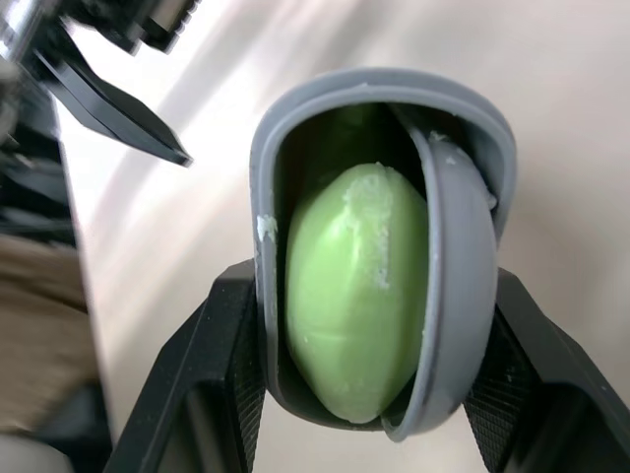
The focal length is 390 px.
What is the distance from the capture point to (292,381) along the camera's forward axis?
0.073 meters

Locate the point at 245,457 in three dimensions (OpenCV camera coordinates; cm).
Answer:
(-1.2, 3.7, 6.4)

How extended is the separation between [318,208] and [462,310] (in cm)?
2.6

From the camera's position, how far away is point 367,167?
2.37 inches

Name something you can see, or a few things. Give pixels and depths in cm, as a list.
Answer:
- green soap bar [355, 296]: 5.6 cm
- lid [455, 285]: 5.4 cm

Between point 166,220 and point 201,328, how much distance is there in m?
0.213

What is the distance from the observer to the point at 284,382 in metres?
0.073

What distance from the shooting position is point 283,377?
0.237 ft

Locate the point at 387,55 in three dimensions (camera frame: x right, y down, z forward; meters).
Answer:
(0.035, -0.090, 0.190)

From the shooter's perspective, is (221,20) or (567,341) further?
(221,20)

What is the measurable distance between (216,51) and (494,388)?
0.309m

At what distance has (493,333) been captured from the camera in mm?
65

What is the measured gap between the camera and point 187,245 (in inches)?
9.20

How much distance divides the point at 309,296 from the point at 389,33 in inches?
6.92

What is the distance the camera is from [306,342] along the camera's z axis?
6.2 centimetres

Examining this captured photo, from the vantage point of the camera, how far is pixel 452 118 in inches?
2.49

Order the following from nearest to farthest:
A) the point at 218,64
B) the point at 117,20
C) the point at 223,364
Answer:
the point at 223,364 < the point at 117,20 < the point at 218,64

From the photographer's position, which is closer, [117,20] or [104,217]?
[117,20]
